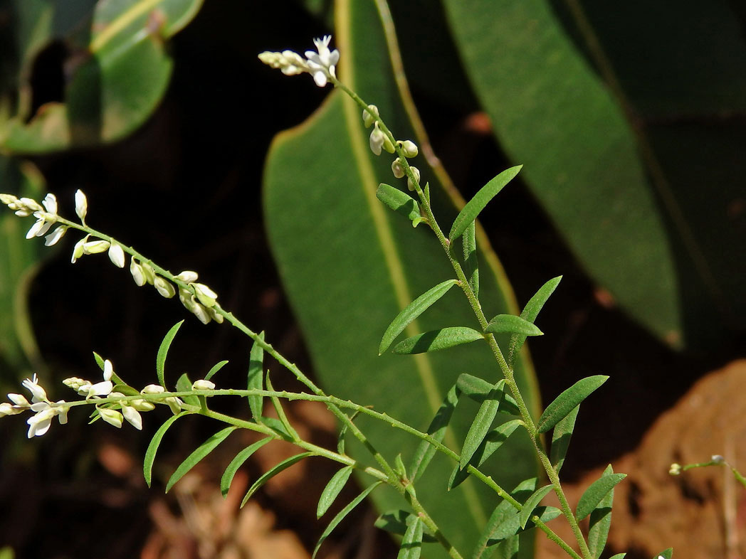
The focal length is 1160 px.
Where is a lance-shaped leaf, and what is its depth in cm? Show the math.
Pixel: (435, 432)
Endpoints: (412, 479), (457, 383)
Span in the image = sqrt((457 - 412)^2 + (479 - 383)^2) = 106 px
Real span: about 1.7 cm
Distance = focal length * real span / span in the image = 1160 * 1.7 / 106 = 18.6 cm
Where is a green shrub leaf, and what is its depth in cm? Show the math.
Pixel: (437, 340)
Endpoints: (392, 349), (481, 333)
Span in the image = sqrt((481 - 392)^2 + (349 - 333)^2) = 90 px
Real span: about 1.3 cm
Distance = focal length * real span / span in the image = 1160 * 1.3 / 90 = 16.8 cm
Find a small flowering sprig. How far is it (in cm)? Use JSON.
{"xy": [114, 252], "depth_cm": 17.2}
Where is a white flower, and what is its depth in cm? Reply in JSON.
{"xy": [322, 61], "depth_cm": 16.0}
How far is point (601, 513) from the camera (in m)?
0.183
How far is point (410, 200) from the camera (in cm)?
16.7
